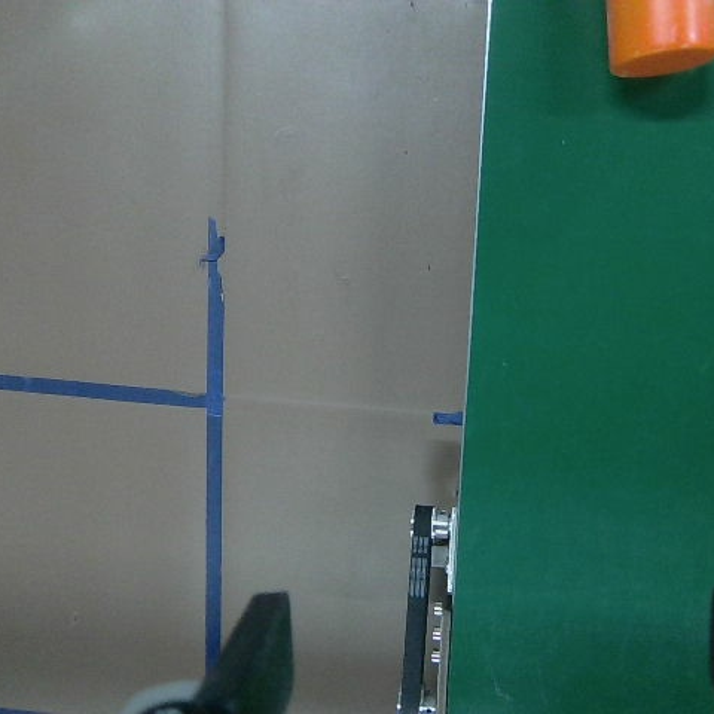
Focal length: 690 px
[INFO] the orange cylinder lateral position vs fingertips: right: 8 centimetres
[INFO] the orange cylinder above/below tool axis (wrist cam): up: 18 centimetres
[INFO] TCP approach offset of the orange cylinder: 15 centimetres
